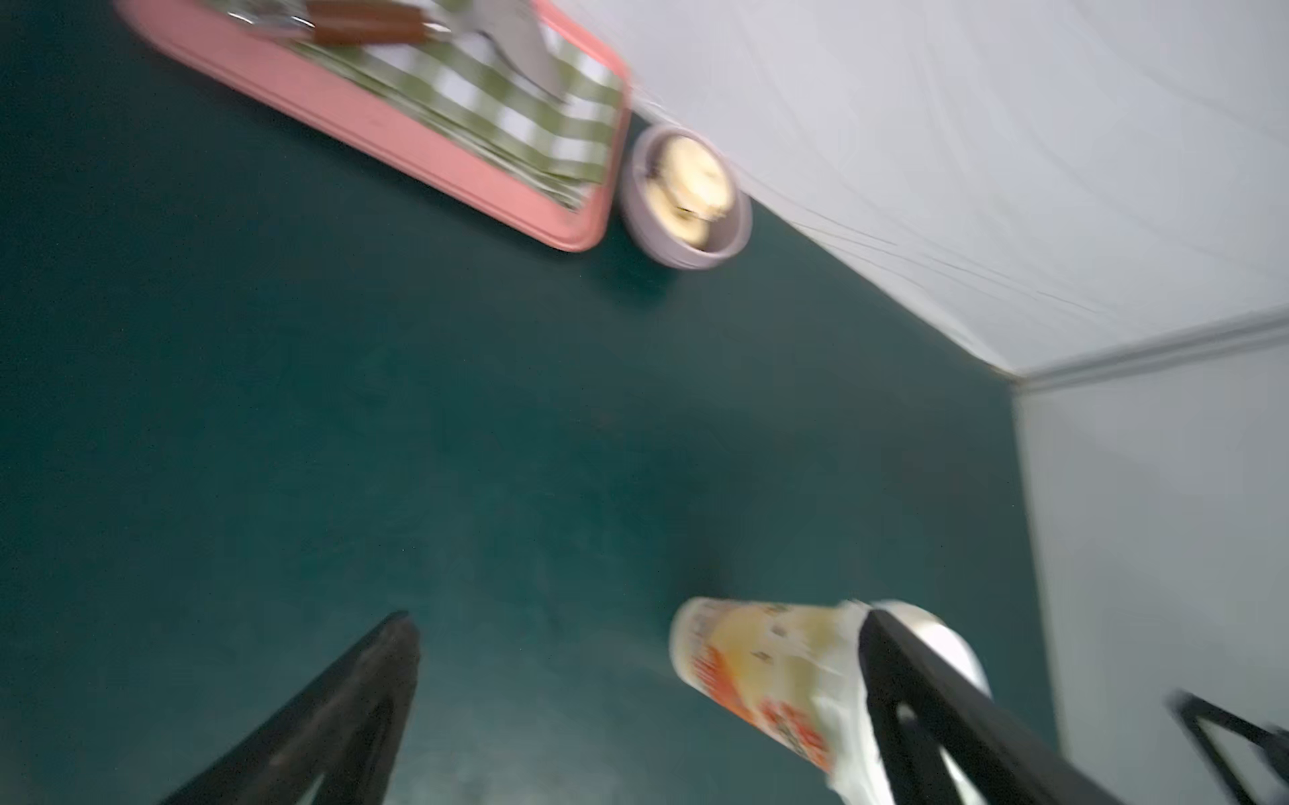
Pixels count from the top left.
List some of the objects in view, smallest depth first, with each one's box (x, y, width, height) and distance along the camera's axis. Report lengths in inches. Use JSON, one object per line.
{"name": "pink tray", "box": [117, 0, 513, 252], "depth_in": 10.5}
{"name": "green checkered cloth", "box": [290, 23, 333, 186], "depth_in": 13.4}
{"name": "banana slice", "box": [658, 136, 76, 85], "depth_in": 14.5}
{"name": "banana slice", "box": [644, 179, 65, 69], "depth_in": 14.8}
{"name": "small pink bowl", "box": [619, 124, 133, 146], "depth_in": 15.4}

